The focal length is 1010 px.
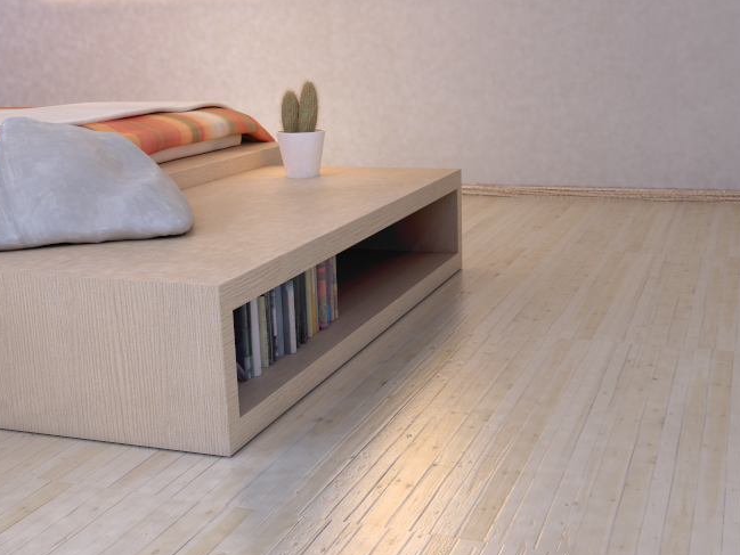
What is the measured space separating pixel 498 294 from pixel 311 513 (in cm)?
136

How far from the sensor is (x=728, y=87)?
13.2 ft

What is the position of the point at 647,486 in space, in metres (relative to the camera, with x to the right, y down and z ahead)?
(0.43, 0.33, 1.58)

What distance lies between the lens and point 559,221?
12.5ft

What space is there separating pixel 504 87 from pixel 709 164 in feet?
2.99

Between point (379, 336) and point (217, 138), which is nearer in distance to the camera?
point (379, 336)

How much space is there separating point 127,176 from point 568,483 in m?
1.18

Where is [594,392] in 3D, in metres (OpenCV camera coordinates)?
(0.44, 0.23, 1.99)

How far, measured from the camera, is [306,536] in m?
1.46

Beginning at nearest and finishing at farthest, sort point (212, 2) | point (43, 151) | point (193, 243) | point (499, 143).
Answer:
1. point (193, 243)
2. point (43, 151)
3. point (499, 143)
4. point (212, 2)

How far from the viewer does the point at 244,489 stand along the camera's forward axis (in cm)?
161

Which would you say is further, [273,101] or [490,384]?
[273,101]

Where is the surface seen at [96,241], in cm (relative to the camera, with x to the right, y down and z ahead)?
(-55, -7, 204)

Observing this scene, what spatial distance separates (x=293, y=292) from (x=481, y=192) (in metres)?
2.43

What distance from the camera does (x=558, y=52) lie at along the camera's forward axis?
13.8ft

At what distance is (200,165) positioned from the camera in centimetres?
285

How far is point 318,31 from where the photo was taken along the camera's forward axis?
456 cm

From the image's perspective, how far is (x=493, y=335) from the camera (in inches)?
94.3

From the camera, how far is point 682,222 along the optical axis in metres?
3.70

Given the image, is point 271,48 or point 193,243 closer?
point 193,243

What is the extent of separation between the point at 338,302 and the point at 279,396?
2.08 ft

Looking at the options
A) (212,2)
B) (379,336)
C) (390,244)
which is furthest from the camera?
(212,2)

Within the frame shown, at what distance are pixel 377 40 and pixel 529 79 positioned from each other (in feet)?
2.30
